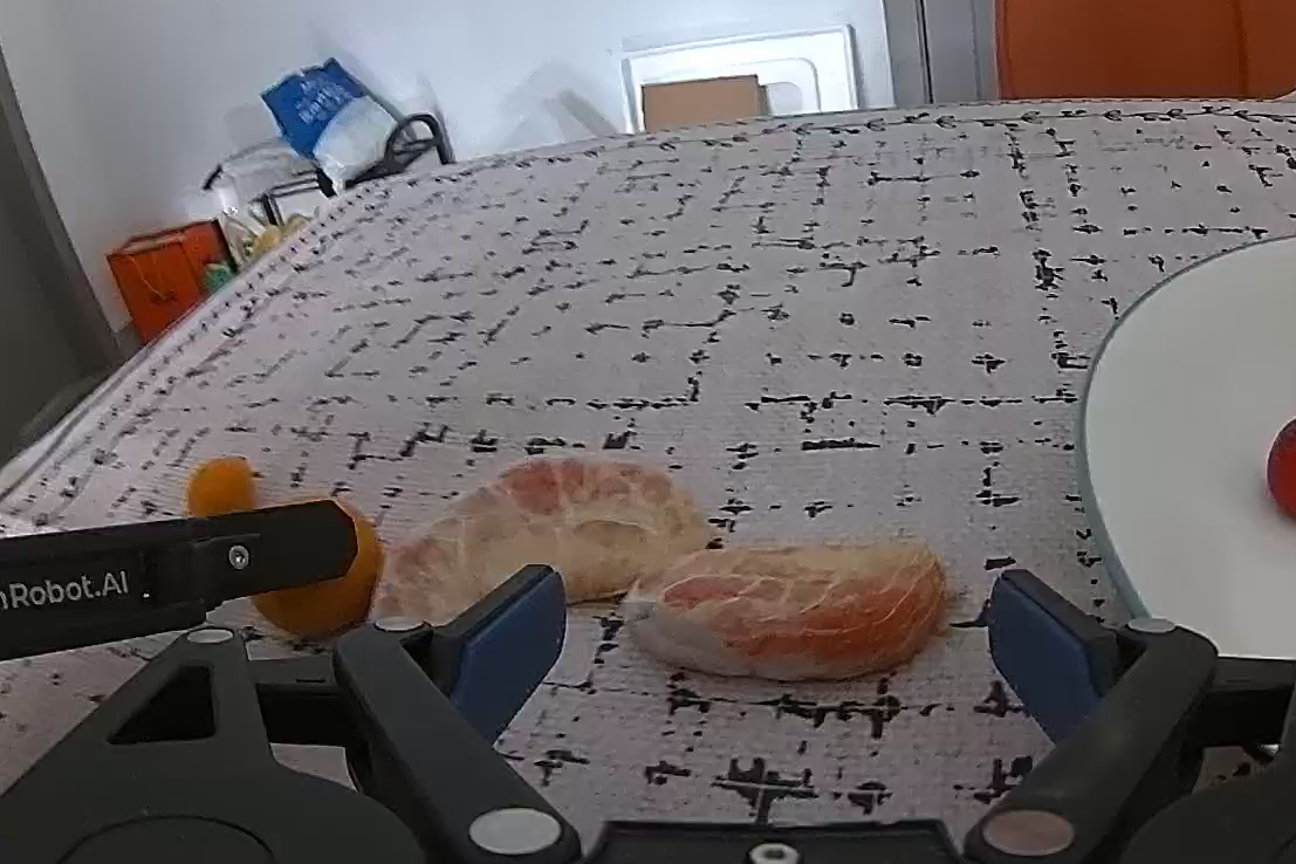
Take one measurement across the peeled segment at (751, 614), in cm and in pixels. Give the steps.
Real span ≈ 6.6 cm
Edges: (632, 619), (943, 606)
Span in the image = √((943 - 632)² + (619 - 606)²) = 311 px
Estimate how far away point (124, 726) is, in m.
0.06
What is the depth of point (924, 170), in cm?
38.6
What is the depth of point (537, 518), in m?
0.21
